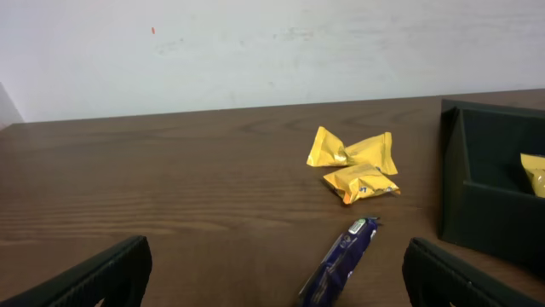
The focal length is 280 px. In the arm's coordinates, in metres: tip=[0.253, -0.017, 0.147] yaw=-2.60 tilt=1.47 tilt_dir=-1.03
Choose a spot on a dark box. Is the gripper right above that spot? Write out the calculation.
Dark box: pixel (492, 223)
Spot straight below the gripper: below the picture
Error right in the picture ≈ 0.193 m
Error up in the picture ≈ 0.113 m
Picture right, in the arm's axes = (cos(yaw), sin(yaw)) = (cos(-2.60), sin(-2.60)) = (-0.857, -0.516)
Picture up, in the arm's axes = (-sin(yaw), cos(yaw)) = (0.516, -0.857)
Move = error right × picture right + error up × picture up = 0.193 × (-0.857, -0.516) + 0.113 × (0.516, -0.857) = (-0.107, -0.196) m
New position = tip + move = (0.253, -0.017) + (-0.107, -0.196) = (0.146, -0.213) m
Distance to move = √((-0.107)² + (-0.196)²) = 0.223 m
Lined up (within 0.02 m)? 0.223 ≥ 0.02, so no
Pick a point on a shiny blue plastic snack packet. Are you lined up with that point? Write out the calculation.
Shiny blue plastic snack packet: pixel (324, 286)
Spot straight below the gripper: below the picture
Error right in the picture ≈ 0.036 m
Error up in the picture ≈ 0.066 m
Picture right, in the arm's axes = (cos(yaw), sin(yaw)) = (cos(-2.60), sin(-2.60)) = (-0.857, -0.516)
Picture up, in the arm's axes = (-sin(yaw), cos(yaw)) = (0.516, -0.857)
Move = error right × picture right + error up × picture up = 0.036 × (-0.857, -0.516) + 0.066 × (0.516, -0.857) = (0.003, -0.075) m
New position = tip + move = (0.253, -0.017) + (0.003, -0.075) = (0.256, -0.092) m
Distance to move = √(0.003² + (-0.075)²) = 0.075 m
Lined up (within 0.02 m)? 0.075 ≥ 0.02, so no
